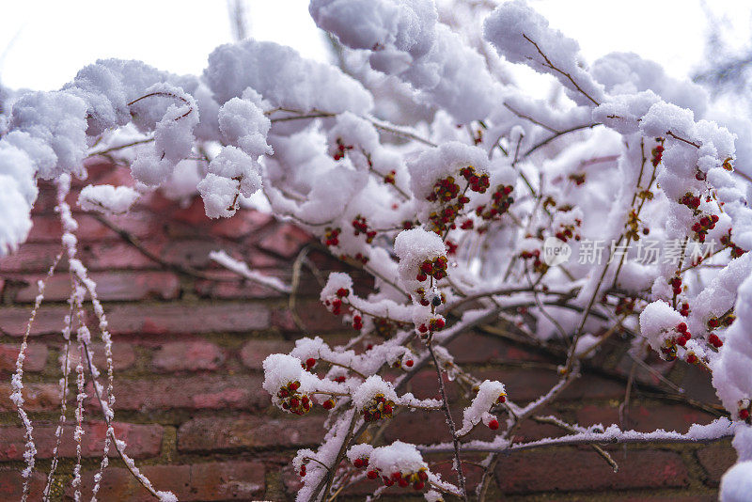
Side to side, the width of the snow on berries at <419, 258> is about 3.4 cm.
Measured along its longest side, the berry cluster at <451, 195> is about 6.4 cm.
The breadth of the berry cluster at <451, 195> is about 3.2 cm.
